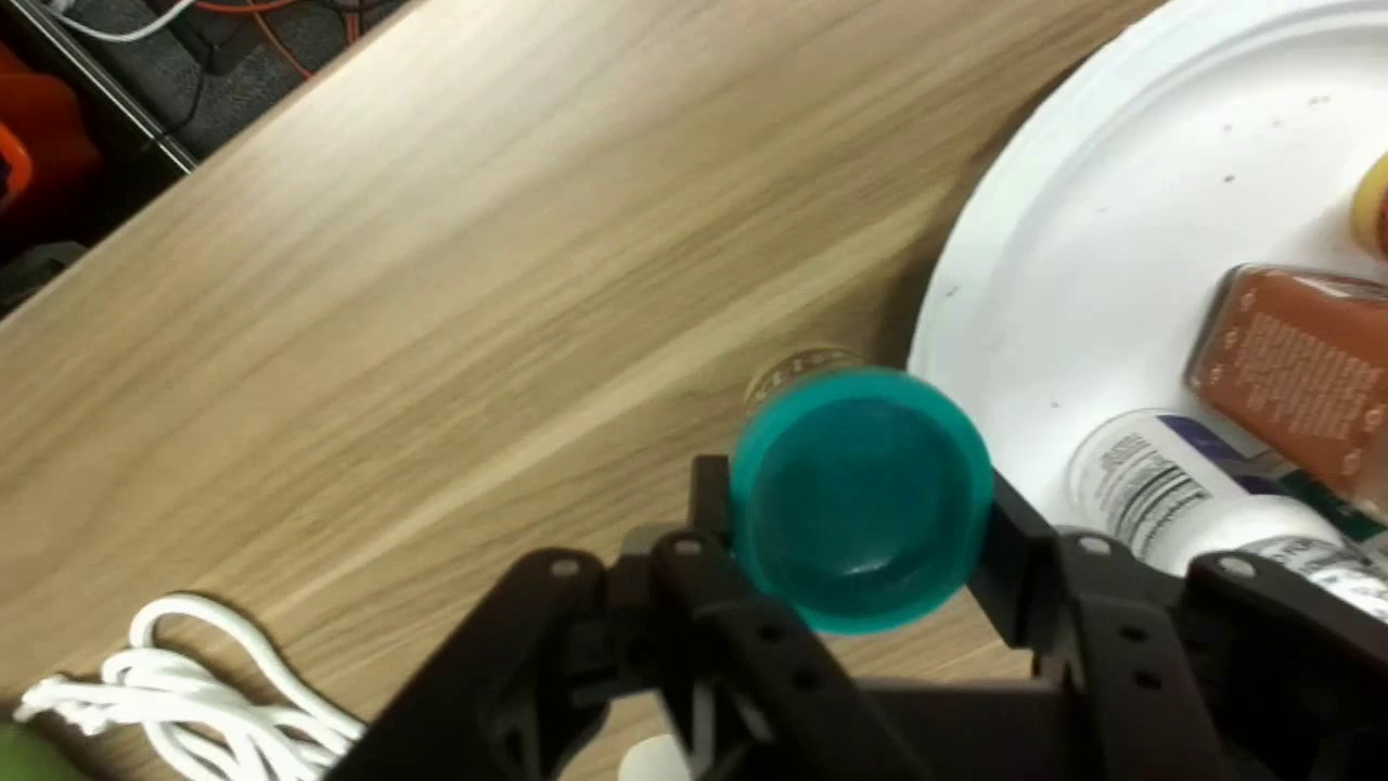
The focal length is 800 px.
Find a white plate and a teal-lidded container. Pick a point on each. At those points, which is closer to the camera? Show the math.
White plate: pixel (1183, 166), depth ≈ 22.5 cm
Teal-lidded container: pixel (860, 491), depth ≈ 15.1 cm
Compare the depths: 15.1 < 22.5
Closer to the camera: teal-lidded container
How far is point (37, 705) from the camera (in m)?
0.302
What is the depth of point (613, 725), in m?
0.319
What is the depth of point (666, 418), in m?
0.262
